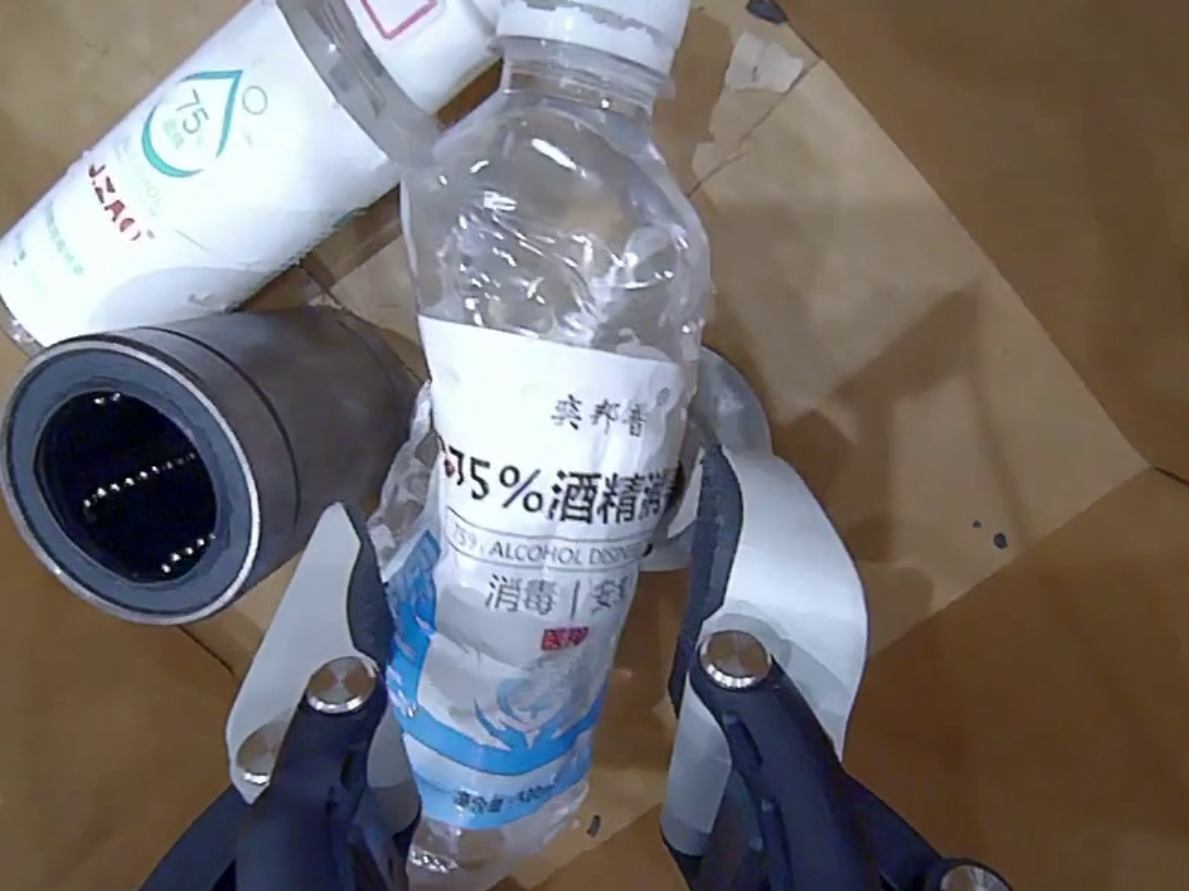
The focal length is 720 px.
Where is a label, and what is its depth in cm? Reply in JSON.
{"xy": [555, 474], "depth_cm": 10.8}
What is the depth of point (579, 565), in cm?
11.5
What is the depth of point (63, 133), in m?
0.169
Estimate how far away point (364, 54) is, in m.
0.125
